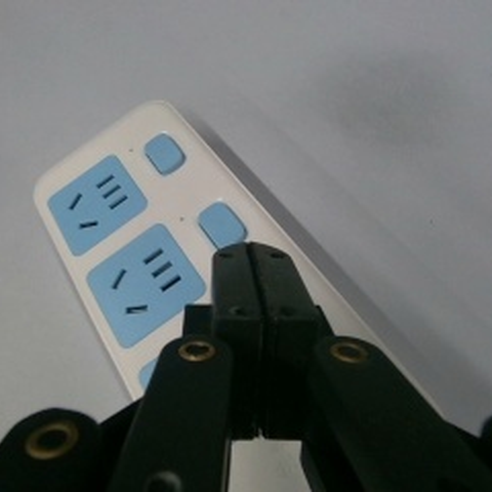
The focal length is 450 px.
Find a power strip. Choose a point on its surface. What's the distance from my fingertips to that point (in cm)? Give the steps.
Where the fingertips would meet: at (237, 271), depth ≈ 11.2 cm
Power strip: at (121, 251), depth ≈ 16.1 cm
Ahead = object depth - fingertip depth = 16.1 - 11.2 = 4.9 cm
Right of the fingertips ≈ -3.8 cm
Down from the fingertips ≈ -0.5 cm
Total distance = √(ahead² + right² + down²) = √(4.9² + (-3.8)² + (-0.5)²) = 6.2 cm
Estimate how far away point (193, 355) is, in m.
0.07
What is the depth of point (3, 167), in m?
0.24
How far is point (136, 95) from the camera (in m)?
0.24
